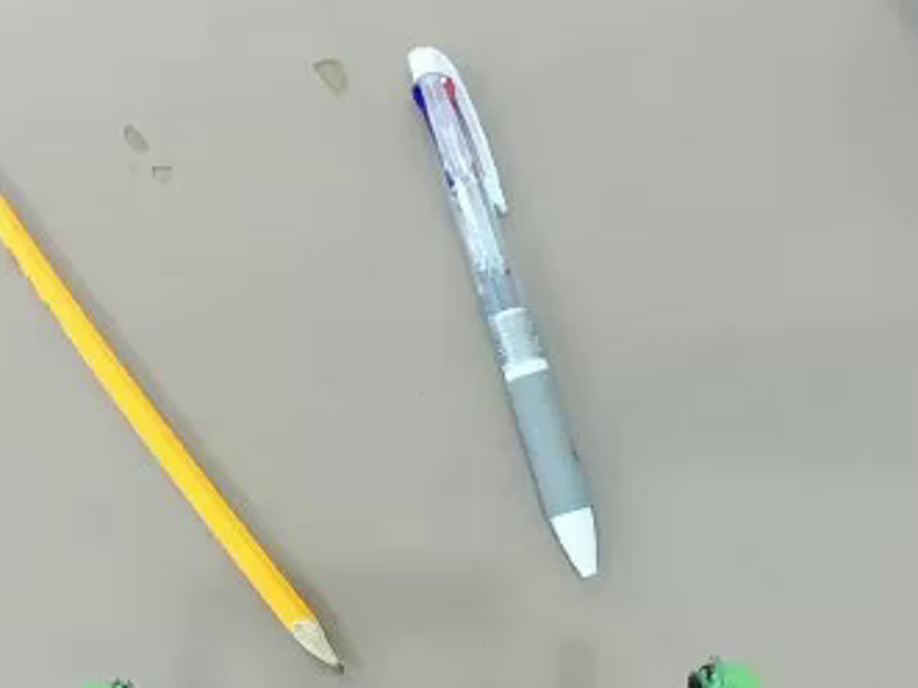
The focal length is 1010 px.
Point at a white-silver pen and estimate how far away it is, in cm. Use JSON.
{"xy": [472, 176], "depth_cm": 25.4}
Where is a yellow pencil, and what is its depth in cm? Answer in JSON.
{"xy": [126, 395], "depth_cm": 26.2}
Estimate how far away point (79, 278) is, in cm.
27.1
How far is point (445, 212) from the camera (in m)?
0.26
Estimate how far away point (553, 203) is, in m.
0.25
